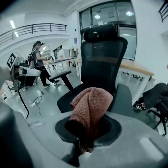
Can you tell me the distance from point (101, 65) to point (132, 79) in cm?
201.4

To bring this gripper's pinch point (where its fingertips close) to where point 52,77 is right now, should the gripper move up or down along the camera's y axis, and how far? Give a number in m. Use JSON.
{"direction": "up", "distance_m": 0.125}

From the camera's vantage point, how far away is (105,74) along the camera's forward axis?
1.546 feet

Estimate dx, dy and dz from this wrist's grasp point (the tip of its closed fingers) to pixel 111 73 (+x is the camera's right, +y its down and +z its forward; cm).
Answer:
(25.3, -15.9, 32.4)

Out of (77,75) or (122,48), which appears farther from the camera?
(77,75)

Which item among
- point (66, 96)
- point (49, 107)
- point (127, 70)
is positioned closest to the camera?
point (127, 70)

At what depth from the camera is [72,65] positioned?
389.6cm

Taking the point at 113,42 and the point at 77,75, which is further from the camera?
the point at 77,75

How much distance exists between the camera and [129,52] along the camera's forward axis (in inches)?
64.55

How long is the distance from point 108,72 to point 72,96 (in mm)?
468

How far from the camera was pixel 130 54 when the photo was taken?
1.669 m

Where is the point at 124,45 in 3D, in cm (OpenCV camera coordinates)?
(32.2, -33.0, 27.2)

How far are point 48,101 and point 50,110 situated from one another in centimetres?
29.1

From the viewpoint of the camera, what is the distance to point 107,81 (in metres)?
0.481

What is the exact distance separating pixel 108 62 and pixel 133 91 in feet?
4.424

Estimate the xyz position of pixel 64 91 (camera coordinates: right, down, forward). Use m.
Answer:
(-0.564, 0.206, 1.370)

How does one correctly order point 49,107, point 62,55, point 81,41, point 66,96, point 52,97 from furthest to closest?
point 81,41 → point 62,55 → point 52,97 → point 49,107 → point 66,96

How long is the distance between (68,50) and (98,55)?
3863mm

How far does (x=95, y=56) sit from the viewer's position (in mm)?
477

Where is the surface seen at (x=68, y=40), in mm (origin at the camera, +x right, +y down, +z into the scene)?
(-1343, -3495, 3255)

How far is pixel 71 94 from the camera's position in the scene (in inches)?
22.94

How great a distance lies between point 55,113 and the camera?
2.713 feet

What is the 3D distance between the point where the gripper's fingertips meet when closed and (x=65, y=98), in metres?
0.494

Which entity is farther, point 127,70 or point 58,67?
point 58,67

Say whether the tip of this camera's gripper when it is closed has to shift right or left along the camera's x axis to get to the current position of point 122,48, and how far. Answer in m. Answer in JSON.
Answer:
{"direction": "right", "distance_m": 0.306}

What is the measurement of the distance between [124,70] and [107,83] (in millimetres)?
228

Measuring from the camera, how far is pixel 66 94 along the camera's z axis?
0.587 metres
